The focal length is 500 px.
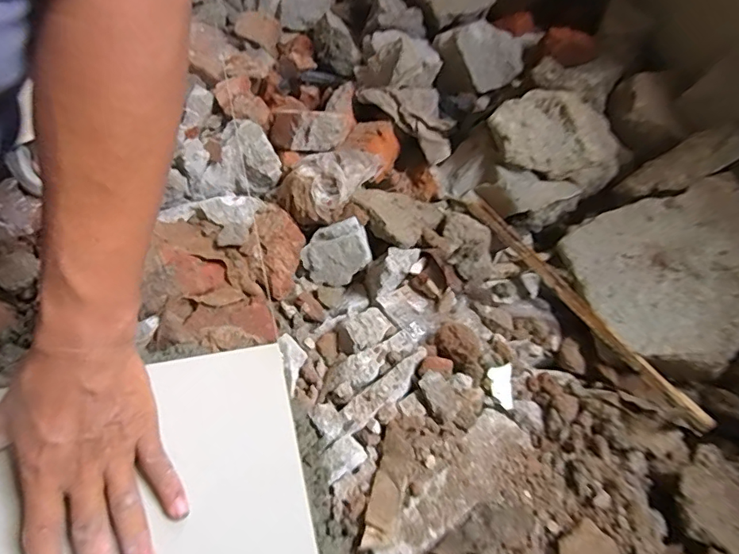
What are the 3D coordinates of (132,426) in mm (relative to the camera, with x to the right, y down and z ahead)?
(-153, 96, 313)

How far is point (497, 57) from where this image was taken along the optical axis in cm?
60.3

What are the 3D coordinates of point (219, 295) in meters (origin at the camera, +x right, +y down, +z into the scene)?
(-0.134, 0.017, 0.438)

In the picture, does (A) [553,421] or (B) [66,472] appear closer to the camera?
(B) [66,472]

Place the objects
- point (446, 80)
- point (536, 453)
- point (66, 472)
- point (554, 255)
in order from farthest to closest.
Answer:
point (446, 80), point (554, 255), point (536, 453), point (66, 472)

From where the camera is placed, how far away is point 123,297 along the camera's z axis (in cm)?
28.9

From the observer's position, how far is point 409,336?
43.7 cm

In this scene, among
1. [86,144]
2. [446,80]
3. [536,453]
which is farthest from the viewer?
[446,80]

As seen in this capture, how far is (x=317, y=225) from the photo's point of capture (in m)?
0.494

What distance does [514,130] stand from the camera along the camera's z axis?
509mm

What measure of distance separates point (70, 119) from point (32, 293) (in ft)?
0.855

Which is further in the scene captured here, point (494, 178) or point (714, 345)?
point (494, 178)

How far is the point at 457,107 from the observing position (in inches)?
23.59

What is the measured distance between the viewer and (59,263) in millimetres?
261

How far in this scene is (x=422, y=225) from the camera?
0.509 metres

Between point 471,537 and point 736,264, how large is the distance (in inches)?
12.22

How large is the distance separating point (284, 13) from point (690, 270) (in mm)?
539

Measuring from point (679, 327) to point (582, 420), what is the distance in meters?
0.115

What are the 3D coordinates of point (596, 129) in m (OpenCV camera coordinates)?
(0.232, -0.152, 0.537)

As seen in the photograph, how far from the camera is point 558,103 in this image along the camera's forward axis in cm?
52.1

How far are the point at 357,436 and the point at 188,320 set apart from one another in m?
0.175

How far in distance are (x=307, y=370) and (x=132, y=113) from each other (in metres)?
0.252

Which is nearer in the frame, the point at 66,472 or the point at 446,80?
the point at 66,472
